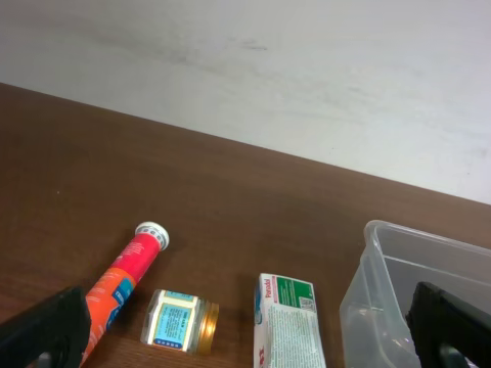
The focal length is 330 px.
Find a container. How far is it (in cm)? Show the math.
Pixel: (182, 315)
Endpoints: (147, 314), (213, 329)
Apparent span = √((213 − 147)² + (329 − 314)²) = 68 px
Real span ≈ 4.9 cm
Distance = focal length × real span ÷ apparent span = 330 × 4.9 ÷ 68 = 23.8 cm
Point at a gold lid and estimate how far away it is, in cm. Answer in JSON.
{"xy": [212, 308], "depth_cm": 25.3}
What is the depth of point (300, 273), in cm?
36.1
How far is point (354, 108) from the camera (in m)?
0.580
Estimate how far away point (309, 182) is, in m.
0.553
